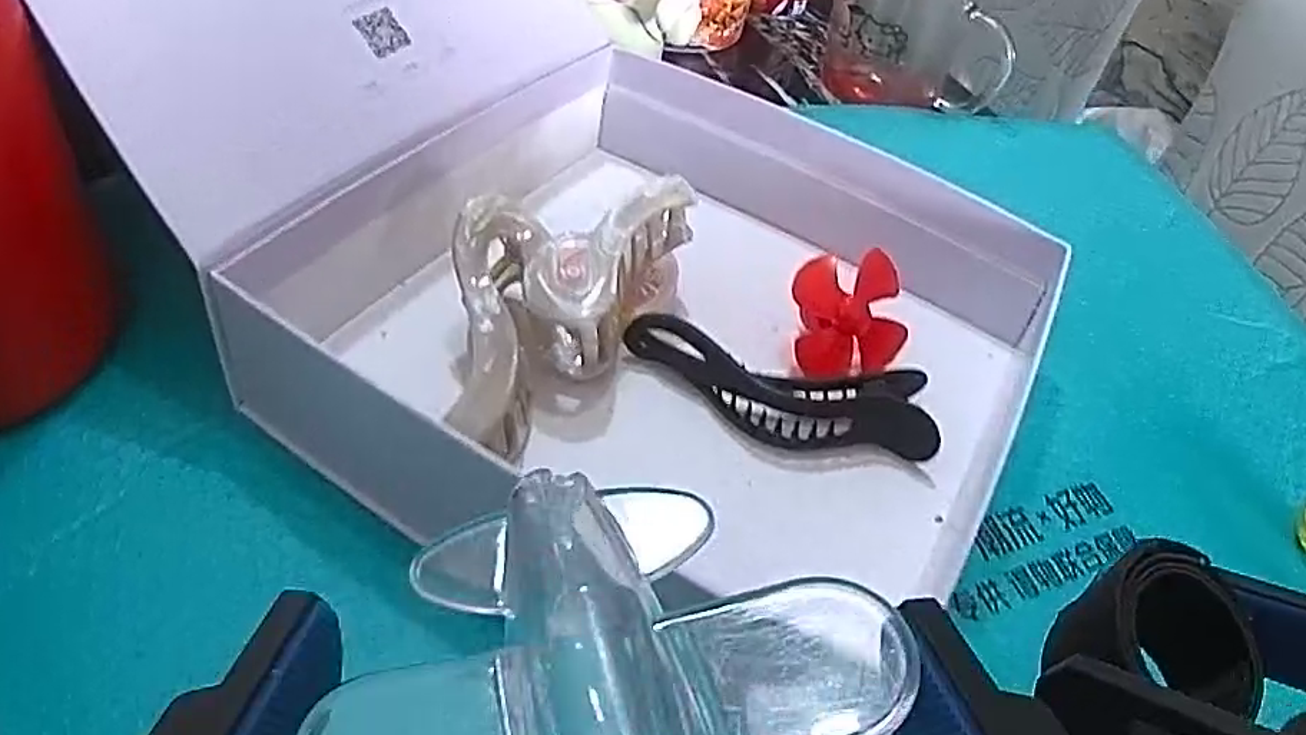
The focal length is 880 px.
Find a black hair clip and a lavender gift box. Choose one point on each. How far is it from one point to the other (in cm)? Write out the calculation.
Black hair clip: pixel (784, 411), depth ~ 28.1 cm
Lavender gift box: pixel (321, 43), depth ~ 28.5 cm
Difference across the image ~ 20.4 cm
Depth difference = 28.5 - 28.1 = 0.4 cm
Total distance = sqrt(difference across the image**2 + depth difference**2) = sqrt(20.4**2 + 0.4**2) = 20.4 cm
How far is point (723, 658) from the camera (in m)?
0.104
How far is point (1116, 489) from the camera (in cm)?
29.4
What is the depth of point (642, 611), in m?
0.107
